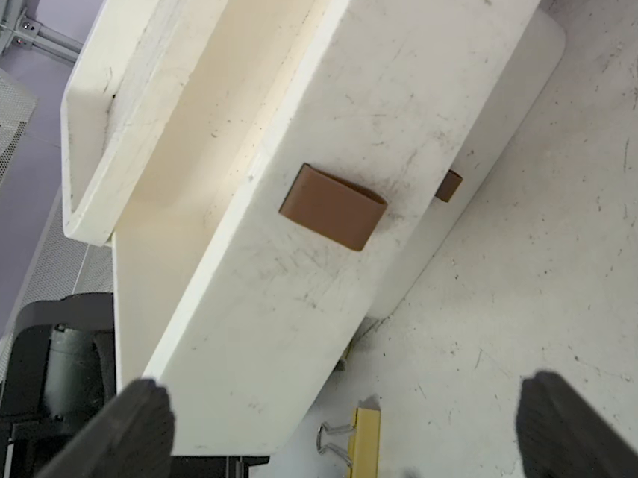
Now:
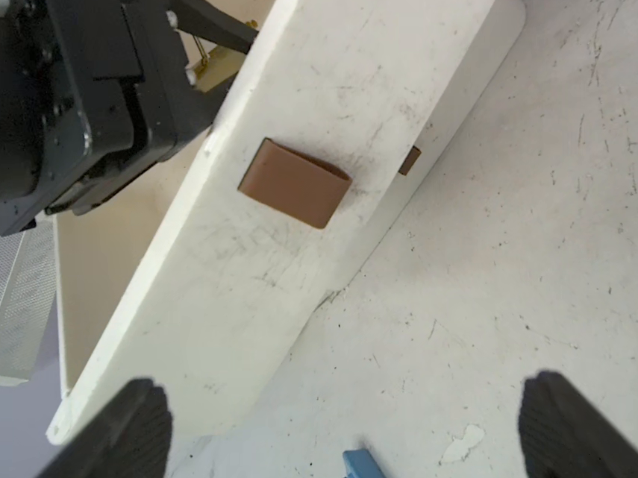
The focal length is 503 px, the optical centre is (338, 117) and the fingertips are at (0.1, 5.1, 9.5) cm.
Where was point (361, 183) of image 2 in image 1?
[397, 208]
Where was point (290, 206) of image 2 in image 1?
[327, 228]
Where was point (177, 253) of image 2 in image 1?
[222, 273]
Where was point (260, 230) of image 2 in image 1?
[300, 252]
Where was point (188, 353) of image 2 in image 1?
[233, 370]
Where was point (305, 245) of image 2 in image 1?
[344, 268]
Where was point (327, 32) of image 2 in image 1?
[361, 63]
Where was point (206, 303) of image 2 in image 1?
[250, 322]
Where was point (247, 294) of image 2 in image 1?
[289, 314]
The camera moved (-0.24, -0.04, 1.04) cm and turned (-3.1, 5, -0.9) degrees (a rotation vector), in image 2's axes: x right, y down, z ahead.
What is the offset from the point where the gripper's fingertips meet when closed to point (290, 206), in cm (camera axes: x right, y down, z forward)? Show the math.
Same point in image 1: (327, 228)
Lens distortion: small
With the camera's turn undone = (327, 228) rotated by (3.1, -5, 0.9) degrees = (282, 200)
Disparity in x = 282 - 290 = -8 px, too small to triangulate
Depth by eye ≈ 17.5 cm
Right of the camera ≈ -1.7 cm
Down from the camera ≈ 2.9 cm
Offset = (right, down, depth) - fingertips = (-1.7, 2.9, 17.5) - (0.1, 5.1, 9.5) = (-1.8, -2.2, 8.0) cm
Would closing now pinch that exact spot? no
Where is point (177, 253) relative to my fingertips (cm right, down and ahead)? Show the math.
Same point in image 1: (222, 273)
Lens distortion: small
With the camera's turn undone = (222, 273) rotated by (3.1, -5, 0.9) degrees = (175, 245)
Disparity in y = 245 - 253 = -8 px, too small to triangulate
Depth by eye ≈ 17.6 cm
Right of the camera ≈ -5.7 cm
Down from the camera ≈ 4.5 cm
Offset = (right, down, depth) - fingertips = (-5.7, 4.5, 17.6) - (0.1, 5.1, 9.5) = (-5.8, -0.6, 8.1) cm
Would closing now pinch that exact spot? no
